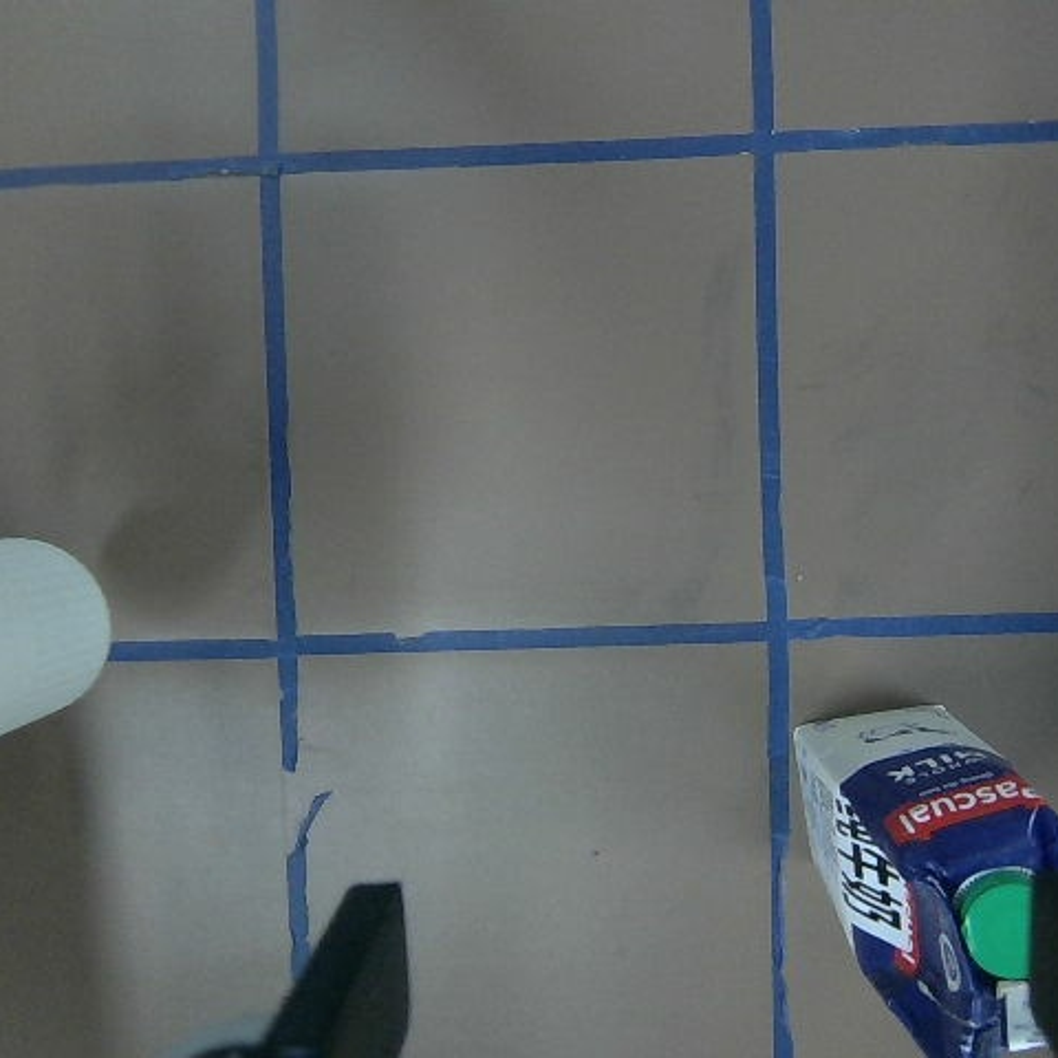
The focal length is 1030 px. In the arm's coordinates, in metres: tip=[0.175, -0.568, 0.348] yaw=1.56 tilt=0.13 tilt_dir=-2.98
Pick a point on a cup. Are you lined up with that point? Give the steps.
Cup: pixel (16, 611)
Going straight down, the gripper lands at: (679, 659)
Gap right in the picture ≈ -0.264 m
Gap up in the picture ≈ 0.036 m
Picture right, in the arm's axes = (cos(yaw), sin(yaw)) = (cos(1.56), sin(1.56)) = (0.011, 1.000)
Picture up, in the arm's axes = (-sin(yaw), cos(yaw)) = (-1.000, 0.011)
Move = gap right × picture right + gap up × picture up = -0.264 × (0.011, 1.000) + 0.036 × (-1.000, 0.011) = (-0.039, -0.264) m
Goal = tip + move = (0.175, -0.568) + (-0.039, -0.264) = (0.136, -0.832) m
Length of the move = √((-0.039)² + (-0.264)²) = 0.267 m
Lined up (within 0.02 m)? 0.267 ≥ 0.02, so no
